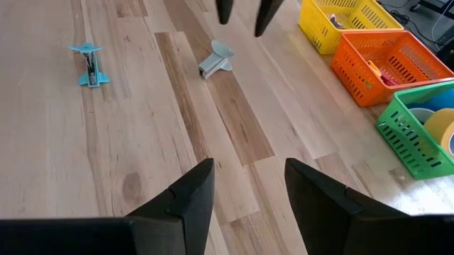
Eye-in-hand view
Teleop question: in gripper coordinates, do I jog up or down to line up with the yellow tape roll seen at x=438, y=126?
down
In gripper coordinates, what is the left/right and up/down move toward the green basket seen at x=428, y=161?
right 218 mm, down 76 mm
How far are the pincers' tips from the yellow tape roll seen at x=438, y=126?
263 mm
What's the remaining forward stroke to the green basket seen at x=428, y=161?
139 mm
